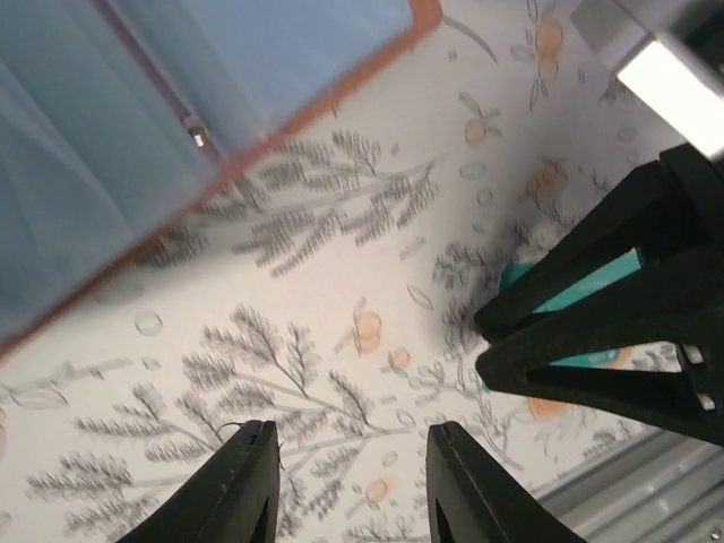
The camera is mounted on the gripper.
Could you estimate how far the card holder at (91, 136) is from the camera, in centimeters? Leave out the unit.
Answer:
10.0
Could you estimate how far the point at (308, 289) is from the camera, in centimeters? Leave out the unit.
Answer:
15.0
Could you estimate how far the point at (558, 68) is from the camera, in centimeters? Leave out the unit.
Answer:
17.3
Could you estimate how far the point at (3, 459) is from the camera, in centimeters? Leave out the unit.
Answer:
12.1
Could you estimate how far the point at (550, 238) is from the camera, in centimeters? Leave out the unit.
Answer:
19.5
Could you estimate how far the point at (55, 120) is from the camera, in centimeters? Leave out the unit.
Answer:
9.6
